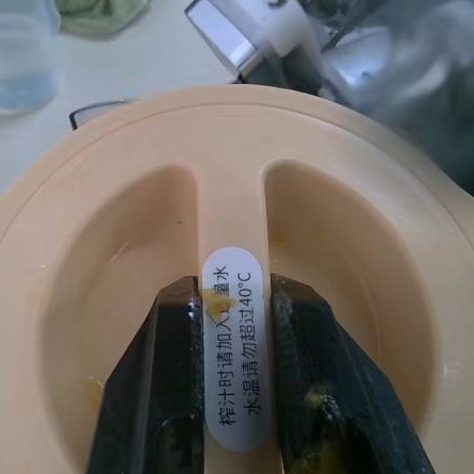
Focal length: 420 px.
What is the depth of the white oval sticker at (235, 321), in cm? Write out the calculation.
Actual size ≈ 4.0 cm
Opposite edges: (234, 247), (239, 450)
Apparent size = √((239 - 234)² + (450 - 247)²) = 203 px
Depth = focal length × actual size / apparent size = 420 × 4.0 / 203 = 8.3 cm
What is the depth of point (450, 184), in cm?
10.6
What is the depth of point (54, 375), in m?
0.093
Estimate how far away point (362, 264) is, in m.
0.108
